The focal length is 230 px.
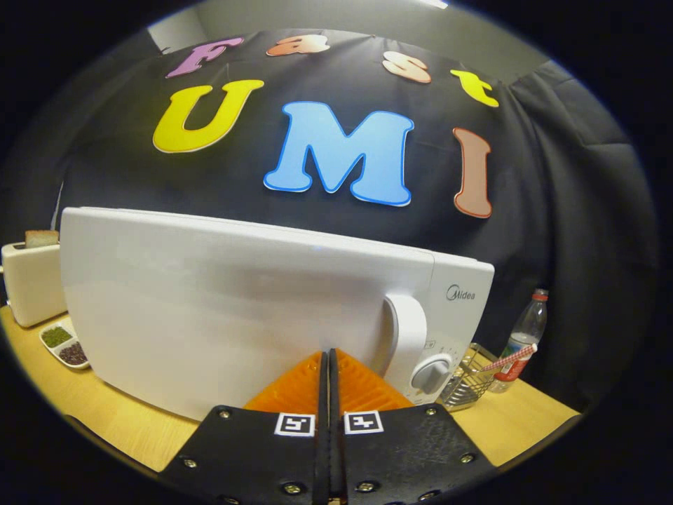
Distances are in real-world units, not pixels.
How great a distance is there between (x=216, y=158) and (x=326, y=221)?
32.1cm

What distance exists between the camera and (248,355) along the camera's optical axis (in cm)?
11.9

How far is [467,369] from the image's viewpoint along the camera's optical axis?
0.709ft

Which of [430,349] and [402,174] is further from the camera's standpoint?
[402,174]

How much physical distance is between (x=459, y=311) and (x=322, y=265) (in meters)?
0.110

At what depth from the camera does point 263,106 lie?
46.3cm

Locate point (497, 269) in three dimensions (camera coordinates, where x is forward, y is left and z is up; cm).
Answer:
(52.2, -44.7, -4.9)

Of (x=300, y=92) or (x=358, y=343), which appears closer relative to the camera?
(x=358, y=343)

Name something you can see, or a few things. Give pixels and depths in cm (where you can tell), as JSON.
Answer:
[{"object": "wire basket", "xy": [470, 382]}, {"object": "grey round knob", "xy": [431, 375], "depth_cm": 14.5}, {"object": "white microwave", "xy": [234, 301], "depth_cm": 11.4}, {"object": "plastic bottle", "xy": [522, 340]}, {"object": "bread slice", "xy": [42, 238]}, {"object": "white toaster", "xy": [32, 280]}]

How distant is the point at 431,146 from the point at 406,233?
0.282 m

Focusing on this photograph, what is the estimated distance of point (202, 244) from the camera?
0.352 feet

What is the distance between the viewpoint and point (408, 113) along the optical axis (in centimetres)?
50.2

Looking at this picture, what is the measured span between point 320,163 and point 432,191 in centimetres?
27.6

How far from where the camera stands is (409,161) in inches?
19.72

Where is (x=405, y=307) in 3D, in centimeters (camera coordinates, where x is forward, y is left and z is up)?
(12.4, -4.0, -3.6)

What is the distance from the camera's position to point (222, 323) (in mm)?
114

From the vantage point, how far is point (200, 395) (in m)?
0.115

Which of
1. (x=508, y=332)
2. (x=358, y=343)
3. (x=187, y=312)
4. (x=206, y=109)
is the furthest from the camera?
(x=508, y=332)
